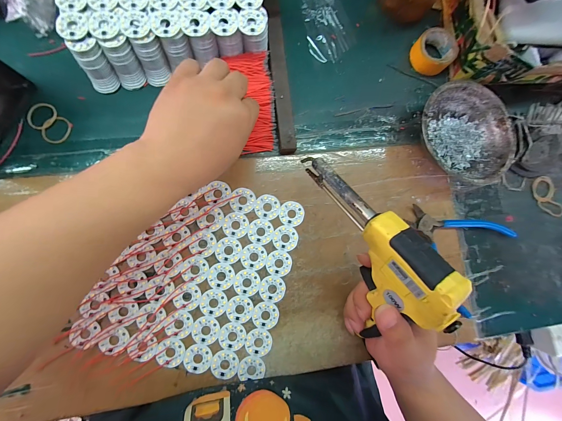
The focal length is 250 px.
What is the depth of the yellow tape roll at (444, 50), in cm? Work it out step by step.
Edge pixels: (451, 34), (414, 70)
Real span ≈ 7.1 cm
Apparent span = √((451 − 414)² + (70 − 34)²) = 52 px
Distance from the camera = focal length × real span / apparent span = 250 × 7.1 / 52 = 34.1 cm
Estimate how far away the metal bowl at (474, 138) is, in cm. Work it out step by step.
Edge pixels: (469, 80), (469, 181)
Real span ≈ 12.9 cm
Apparent span = 181 − 80 = 101 px
Distance from the camera = focal length × real span / apparent span = 250 × 12.9 / 101 = 31.9 cm
